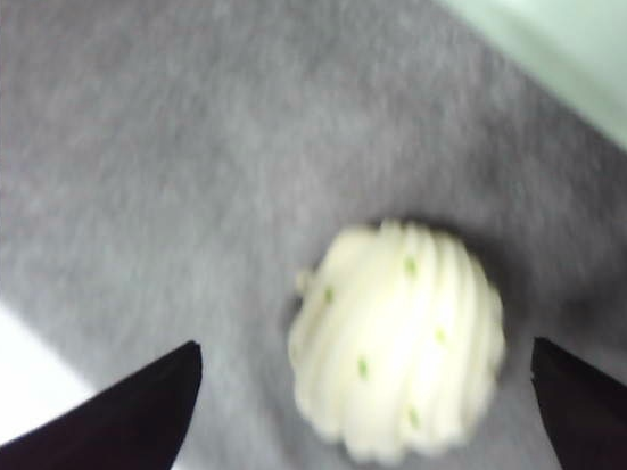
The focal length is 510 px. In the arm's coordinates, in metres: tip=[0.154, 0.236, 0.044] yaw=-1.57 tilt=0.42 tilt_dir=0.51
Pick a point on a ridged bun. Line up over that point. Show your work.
Ridged bun: pixel (397, 341)
Where the gripper would land: (370, 357)
Error right in the image ≈ 0.007 m
Error up in the image ≈ 0.006 m
Image right, in the arm's axes = (cos(yaw), sin(yaw)) = (cos(-1.57), sin(-1.57)) = (0.001, -1.000)
Image up, in the arm's axes = (-sin(yaw), cos(yaw)) = (1.000, 0.001)
Move = error right · image right + error up · image up = 0.007 · (0.001, -1.000) + 0.006 · (1.000, 0.001) = (0.006, -0.007) m
Target = tip + move = (0.154, 0.236) + (0.006, -0.007) = (0.160, 0.229) m
Distance to move = √(0.006² + (-0.007)²) = 0.009 m
Lined up to begin with (within 0.02 m)? 0.009 < 0.02, so yes
